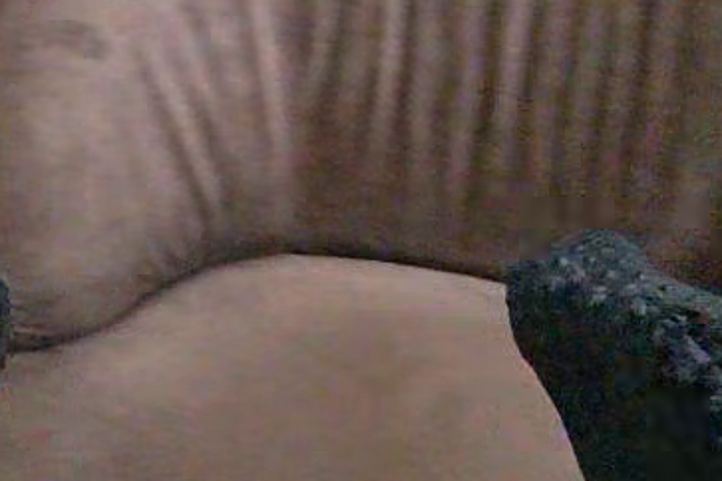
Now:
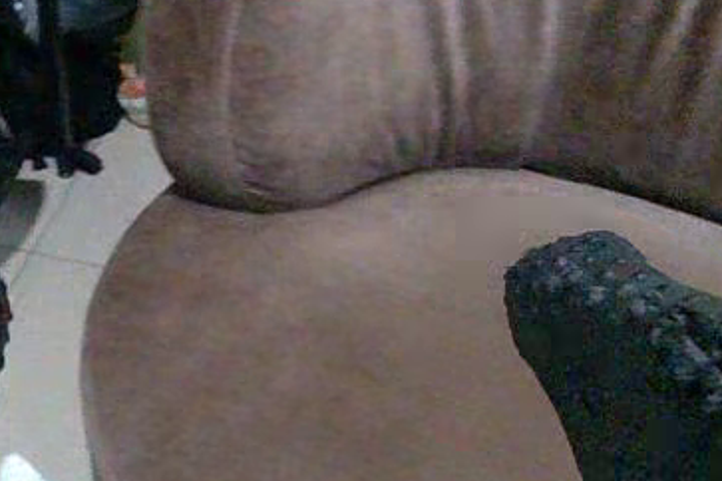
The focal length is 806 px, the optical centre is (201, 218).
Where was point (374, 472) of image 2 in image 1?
out of view
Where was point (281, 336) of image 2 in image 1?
[79, 479]
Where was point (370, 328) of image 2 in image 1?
[166, 449]
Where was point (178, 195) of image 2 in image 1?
out of view
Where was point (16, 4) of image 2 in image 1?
out of view
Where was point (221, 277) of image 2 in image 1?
[11, 427]
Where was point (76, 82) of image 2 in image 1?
out of view
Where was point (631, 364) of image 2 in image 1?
on the gripper
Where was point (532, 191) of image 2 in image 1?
[294, 274]
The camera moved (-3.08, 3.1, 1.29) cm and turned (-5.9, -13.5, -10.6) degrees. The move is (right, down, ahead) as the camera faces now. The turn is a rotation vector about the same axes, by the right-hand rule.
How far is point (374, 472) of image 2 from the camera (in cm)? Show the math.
Match in image 1: out of view, so can't triangulate
Depth by eye ~ 45.1 cm
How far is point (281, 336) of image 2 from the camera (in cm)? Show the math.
Match in image 1: (79, 479)
Lens distortion: small
Without the rotation = (79, 479) rotated by (5.9, 13.5, 10.6) degrees = (233, 379)
Disparity in x = 233 - 281 = -48 px
Pixels from centre = 233 - 201 = 32 px
Depth = (focal length * move right - pixels from centre * move ahead) / disparity = (806 * (-3.08) - 32 * 1.29) / (-48) = (-2482.48 - 41.28) / (-48) = -2523.76 / (-48) = 52.6 cm
